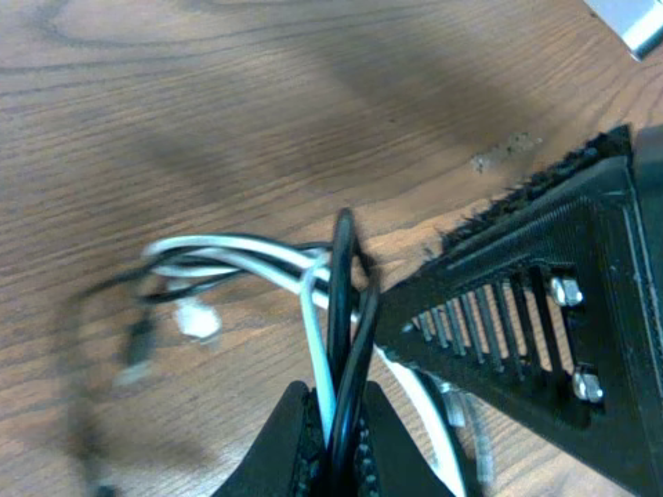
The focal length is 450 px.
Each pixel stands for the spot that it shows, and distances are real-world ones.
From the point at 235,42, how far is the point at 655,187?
321 mm

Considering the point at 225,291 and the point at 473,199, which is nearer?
the point at 225,291

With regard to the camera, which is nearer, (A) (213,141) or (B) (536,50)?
(A) (213,141)

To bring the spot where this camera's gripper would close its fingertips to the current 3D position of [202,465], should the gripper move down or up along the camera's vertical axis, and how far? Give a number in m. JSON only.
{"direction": "down", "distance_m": 0.085}

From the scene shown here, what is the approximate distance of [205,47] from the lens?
325 millimetres

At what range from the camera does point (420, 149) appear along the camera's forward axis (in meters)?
0.351

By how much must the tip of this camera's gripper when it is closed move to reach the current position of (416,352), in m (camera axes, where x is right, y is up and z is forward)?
(0.024, 0.004, 0.032)

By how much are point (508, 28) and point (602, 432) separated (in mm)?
431

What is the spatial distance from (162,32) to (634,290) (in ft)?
1.109

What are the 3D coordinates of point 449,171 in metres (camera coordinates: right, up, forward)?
(0.093, 0.060, 0.352)

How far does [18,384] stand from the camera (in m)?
0.233

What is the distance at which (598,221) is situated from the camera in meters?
0.082

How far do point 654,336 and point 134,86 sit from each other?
0.318m

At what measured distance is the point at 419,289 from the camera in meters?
0.119

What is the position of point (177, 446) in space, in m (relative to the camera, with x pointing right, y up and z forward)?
(-0.084, -0.108, 0.245)

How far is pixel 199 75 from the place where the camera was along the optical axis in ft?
1.042

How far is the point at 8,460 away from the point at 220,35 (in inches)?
11.67

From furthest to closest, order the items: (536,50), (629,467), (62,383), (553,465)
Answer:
1. (536,50)
2. (553,465)
3. (62,383)
4. (629,467)

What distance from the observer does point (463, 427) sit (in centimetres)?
29.1

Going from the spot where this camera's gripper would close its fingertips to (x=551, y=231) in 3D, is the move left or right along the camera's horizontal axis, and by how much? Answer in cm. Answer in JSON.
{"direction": "right", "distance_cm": 4.4}

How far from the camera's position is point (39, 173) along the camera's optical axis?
10.55 inches

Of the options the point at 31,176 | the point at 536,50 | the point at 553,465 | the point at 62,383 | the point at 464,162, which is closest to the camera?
the point at 62,383

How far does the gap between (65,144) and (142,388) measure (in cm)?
15.7

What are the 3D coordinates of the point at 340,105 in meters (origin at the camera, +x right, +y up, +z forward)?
(0.007, 0.109, 0.342)

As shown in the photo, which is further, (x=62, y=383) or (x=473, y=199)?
(x=473, y=199)

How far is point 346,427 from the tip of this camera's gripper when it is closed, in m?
0.017

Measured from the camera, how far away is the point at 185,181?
29.1 cm
